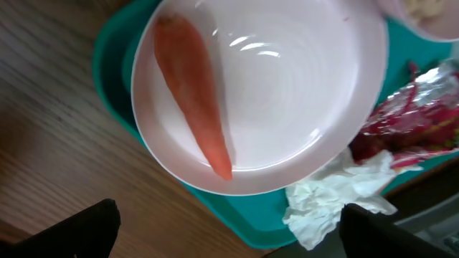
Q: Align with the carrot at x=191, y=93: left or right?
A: left
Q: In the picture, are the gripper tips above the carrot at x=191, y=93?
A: no
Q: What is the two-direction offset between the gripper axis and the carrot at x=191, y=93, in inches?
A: 0.9 left and 1.1 up
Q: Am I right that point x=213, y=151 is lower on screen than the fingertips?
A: no
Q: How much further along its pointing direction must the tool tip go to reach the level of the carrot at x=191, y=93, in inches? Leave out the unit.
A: 2.7
